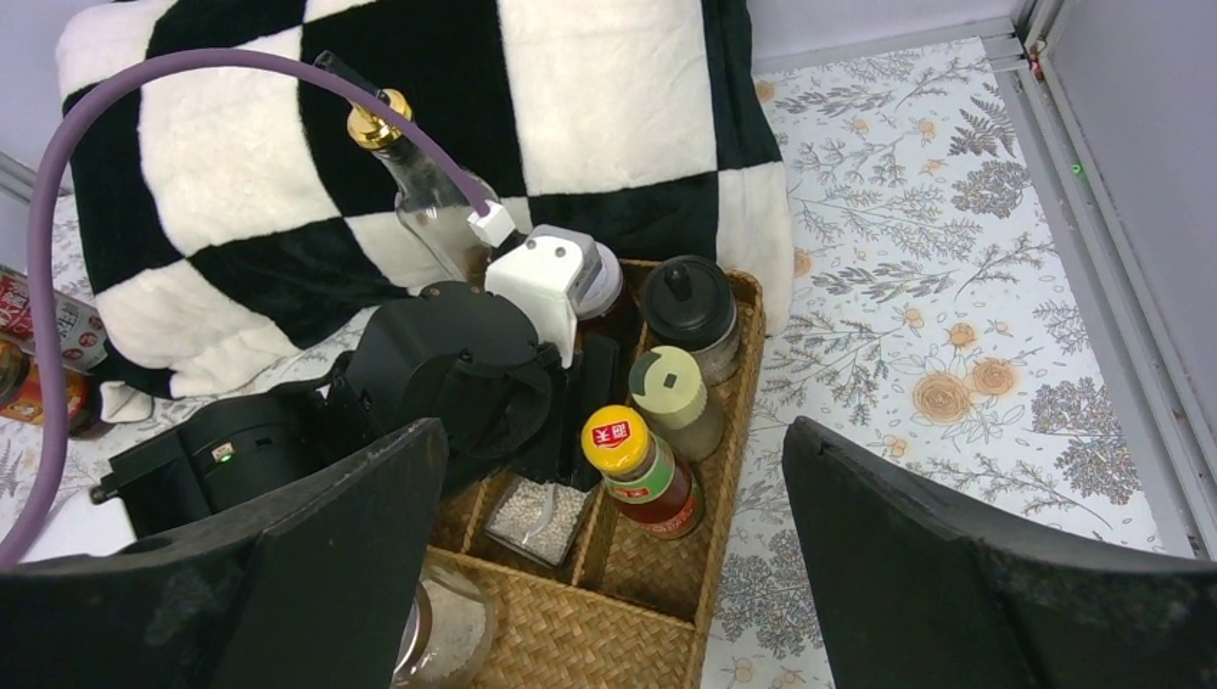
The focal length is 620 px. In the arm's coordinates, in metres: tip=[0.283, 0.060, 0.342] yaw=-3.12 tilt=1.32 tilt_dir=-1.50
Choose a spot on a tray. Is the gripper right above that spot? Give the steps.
Tray: at (647, 573)
Where the gripper would land: (708, 559)
Offset right in the picture ~ -0.050 m
Offset up in the picture ~ -0.002 m
Picture right, in the arm's axes = (cos(yaw), sin(yaw)) = (cos(-3.12), sin(-3.12)) = (-1.000, -0.022)
Picture up, in the arm's axes = (-sin(yaw), cos(yaw)) = (0.022, -1.000)
Move = offset right * picture right + offset up * picture up = -0.050 * (-1.000, -0.022) + (-0.002) * (0.022, -1.000) = (0.050, 0.003) m
Target = tip + move = (0.283, 0.060) + (0.050, 0.003) = (0.333, 0.063) m
Length of the move = sqrt(0.050**2 + 0.003**2) = 0.050 m
Lined up (within 0.02 m)? 0.050 >= 0.02, so no
